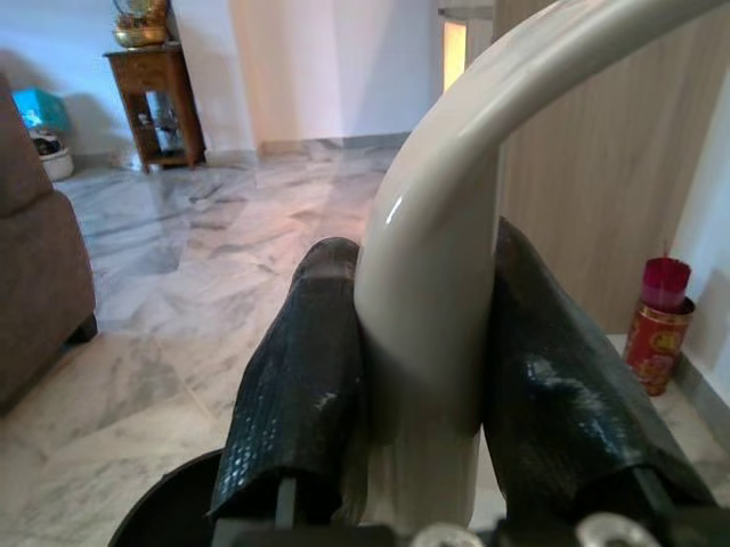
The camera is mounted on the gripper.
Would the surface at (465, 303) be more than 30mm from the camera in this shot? Yes.
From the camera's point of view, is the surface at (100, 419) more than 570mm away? Yes.
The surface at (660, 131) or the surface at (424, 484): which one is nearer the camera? The surface at (424, 484).
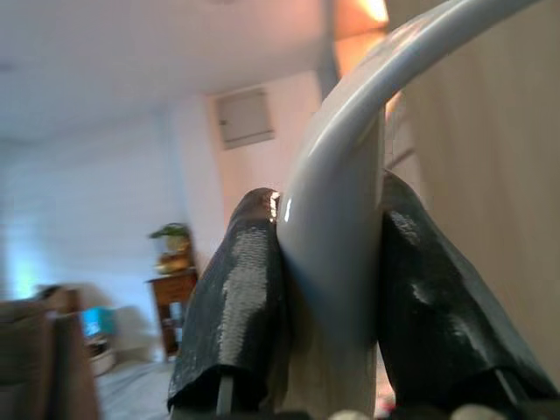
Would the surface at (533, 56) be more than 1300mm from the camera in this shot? No.
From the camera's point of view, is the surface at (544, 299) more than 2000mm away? No.
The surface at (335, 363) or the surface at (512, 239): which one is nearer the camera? The surface at (335, 363).
